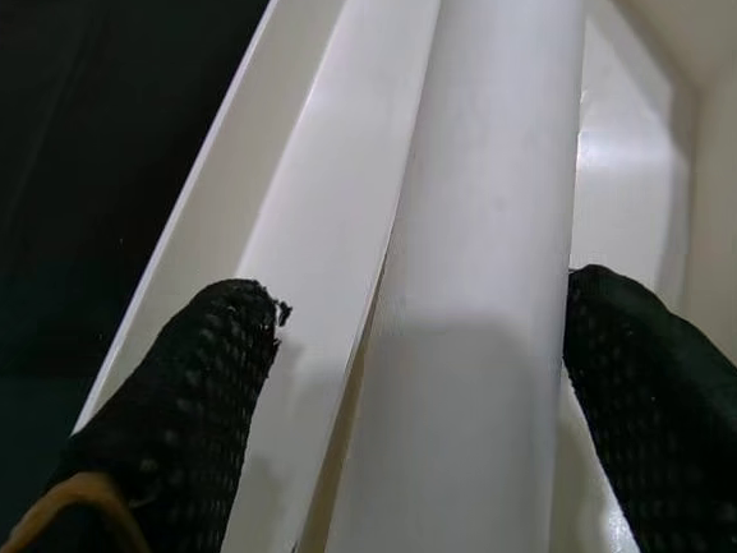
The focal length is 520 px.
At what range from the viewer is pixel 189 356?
0.070 m

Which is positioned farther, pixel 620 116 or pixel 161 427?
pixel 620 116

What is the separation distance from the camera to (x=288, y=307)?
134 millimetres

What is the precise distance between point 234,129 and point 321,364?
0.069 metres

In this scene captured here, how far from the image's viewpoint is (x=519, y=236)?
0.092m

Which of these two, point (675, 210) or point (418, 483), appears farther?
point (675, 210)

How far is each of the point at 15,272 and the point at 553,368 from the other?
0.154 metres

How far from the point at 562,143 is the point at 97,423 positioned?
3.75 inches

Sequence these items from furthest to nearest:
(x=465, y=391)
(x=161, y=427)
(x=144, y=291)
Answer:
(x=144, y=291), (x=465, y=391), (x=161, y=427)

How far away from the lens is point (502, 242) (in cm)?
9.1

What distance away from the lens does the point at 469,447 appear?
0.081m

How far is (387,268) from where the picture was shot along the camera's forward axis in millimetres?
101

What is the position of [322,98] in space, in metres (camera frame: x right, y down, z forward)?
(-0.015, -0.058, 0.166)

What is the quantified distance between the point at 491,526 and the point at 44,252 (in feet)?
0.480

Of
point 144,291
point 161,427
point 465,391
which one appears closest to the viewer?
point 161,427

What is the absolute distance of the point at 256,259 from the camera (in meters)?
0.148

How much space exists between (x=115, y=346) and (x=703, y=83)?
0.173 meters

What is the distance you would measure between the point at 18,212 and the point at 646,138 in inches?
7.51

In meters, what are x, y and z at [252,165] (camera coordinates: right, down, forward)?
(-0.034, -0.033, 0.150)

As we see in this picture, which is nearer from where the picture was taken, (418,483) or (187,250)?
(418,483)

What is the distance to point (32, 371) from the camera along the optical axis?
14.1cm

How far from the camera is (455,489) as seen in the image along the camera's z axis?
7.9 cm

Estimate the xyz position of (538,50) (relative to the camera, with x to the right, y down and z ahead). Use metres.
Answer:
(0.036, -0.048, 0.109)
